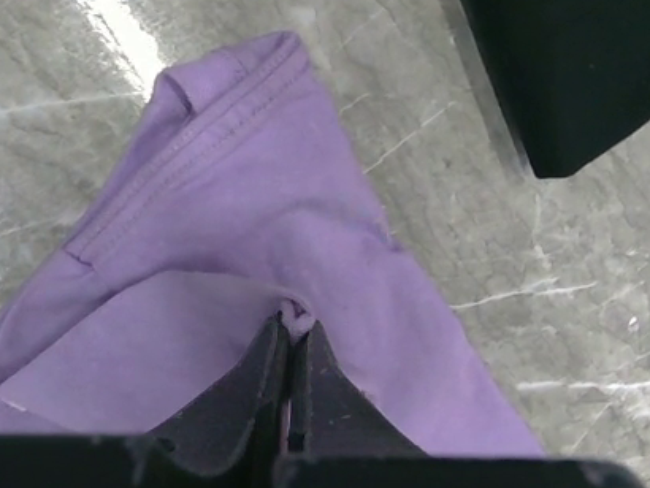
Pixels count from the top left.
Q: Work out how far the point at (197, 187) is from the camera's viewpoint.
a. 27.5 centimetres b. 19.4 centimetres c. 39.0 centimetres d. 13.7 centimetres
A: b. 19.4 centimetres
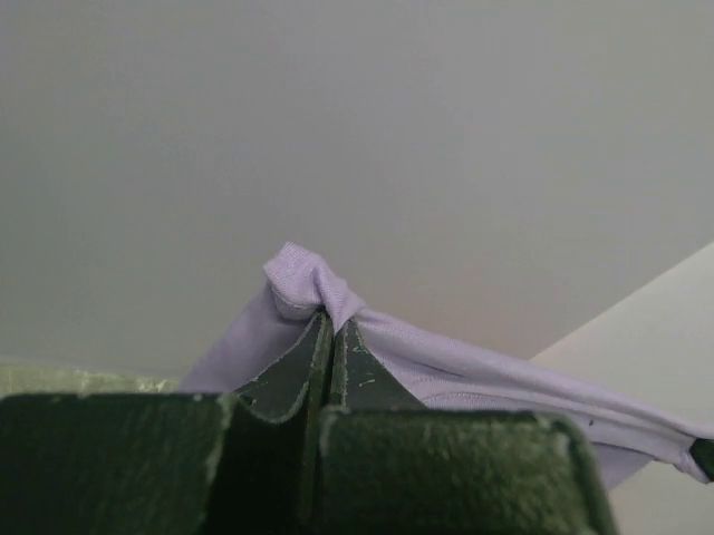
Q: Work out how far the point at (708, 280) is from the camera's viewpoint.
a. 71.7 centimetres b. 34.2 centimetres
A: a. 71.7 centimetres
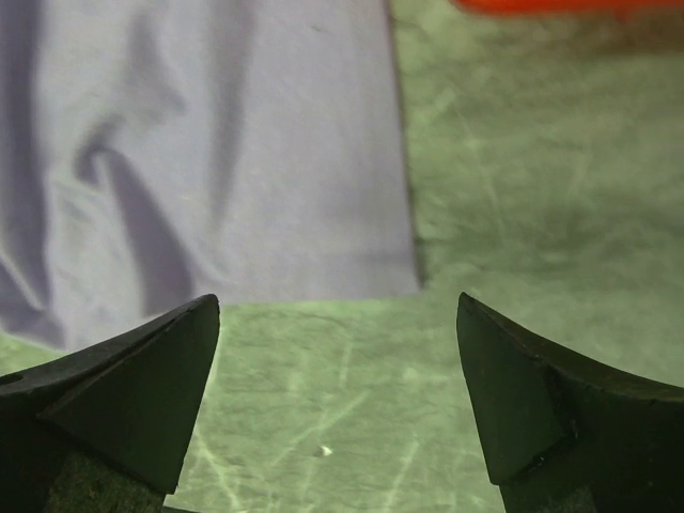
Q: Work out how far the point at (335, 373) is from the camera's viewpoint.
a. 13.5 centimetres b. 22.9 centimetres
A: b. 22.9 centimetres
